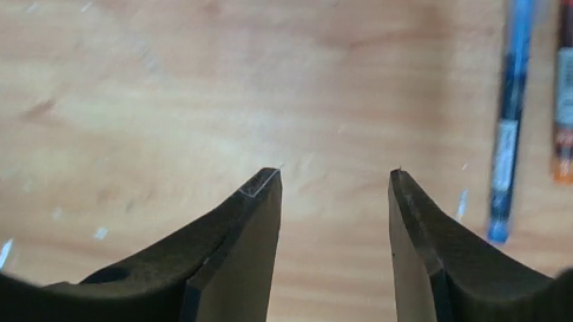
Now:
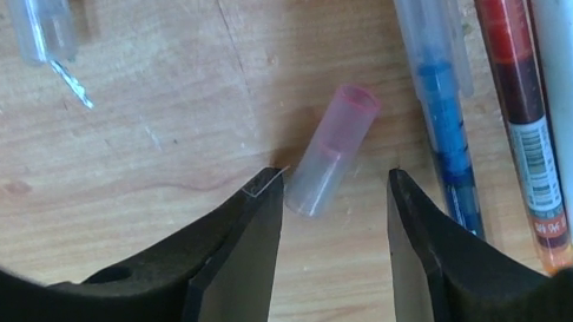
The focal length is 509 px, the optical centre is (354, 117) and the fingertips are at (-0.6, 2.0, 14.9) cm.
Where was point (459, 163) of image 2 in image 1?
[518, 67]
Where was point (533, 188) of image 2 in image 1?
[564, 100]
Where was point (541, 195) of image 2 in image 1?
[568, 107]
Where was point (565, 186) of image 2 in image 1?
out of view
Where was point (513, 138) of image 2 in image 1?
[559, 62]
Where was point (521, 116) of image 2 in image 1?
[570, 44]
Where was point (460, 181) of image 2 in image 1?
[515, 81]
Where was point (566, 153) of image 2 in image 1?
out of view
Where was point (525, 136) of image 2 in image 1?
[568, 60]
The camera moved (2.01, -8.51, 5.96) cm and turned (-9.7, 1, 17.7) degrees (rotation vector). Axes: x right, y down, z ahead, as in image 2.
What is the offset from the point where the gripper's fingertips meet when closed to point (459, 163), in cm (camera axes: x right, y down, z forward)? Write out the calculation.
In image 1: (518, 67)
Lens distortion: small
With the camera's turn undone = (518, 67) rotated by (9.7, -1, -17.7) degrees = (477, -69)
Disparity in y = -69 − 163 = -232 px
Pixels from centre = -69 − 117 = -186 px
Depth = (focal length × move down − pixels from centre × move ahead) / disparity = (509 × (-8.51) − (-186) × 5.96) / (-232) = (-4331.59 − (-1108.56)) / (-232) = -3223.03 / (-232) = 13.9 cm
Right of the camera = (x − centre x) × depth / focal length = (459 − 354) × 13.9 / 509 = 2.9 cm
Down from the camera = (y − centre y) × depth / focal length = (163 − 117) × 13.9 / 509 = 1.3 cm
Offset = (right, down, depth) − fingertips = (2.9, 1.3, 13.9) − (-0.6, 2.0, 14.9) = (3.5, -0.7, -1.0) cm
Is that point where the fingertips would close? maybe
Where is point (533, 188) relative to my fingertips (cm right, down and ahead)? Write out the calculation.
In image 1: (564, 100)
Lens distortion: small
With the camera's turn undone = (564, 100) rotated by (9.7, -1, -17.7) degrees = (531, -50)
Disparity in y = -50 − 188 = -238 px
Pixels from centre = -50 − 117 = -167 px
Depth = (focal length × move down − pixels from centre × move ahead) / disparity = (509 × (-8.51) − (-167) × 5.96) / (-238) = (-4331.59 − (-995.32)) / (-238) = -3336.27 / (-238) = 14.0 cm
Right of the camera = (x − centre x) × depth / focal length = (533 − 354) × 14.0 / 509 = 4.9 cm
Down from the camera = (y − centre y) × depth / focal length = (188 − 117) × 14.0 / 509 = 2.0 cm
Offset = (right, down, depth) − fingertips = (4.9, 2.0, 14.0) − (-0.6, 2.0, 14.9) = (5.5, 0.0, -0.9) cm
Is that point where the fingertips would close? no
